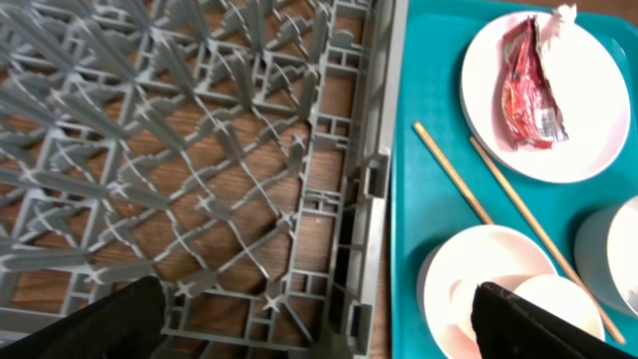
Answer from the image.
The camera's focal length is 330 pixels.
Operator: Gripper's leading side when heading for the wooden chopstick seen at 514,197, camera view: left or right?
(1) right
(2) left
Robot: 1
Operator: Should someone behind the camera, looking the same way, grab the plate seen at 579,158 with their left or right hand to avoid reaching across their body?
(1) right
(2) left
Robot: 1
Operator: The wooden chopstick seen at 514,197 would vanish from the frame earliest under a pan in which direction, right or left?
(1) right
(2) left
Robot: 2
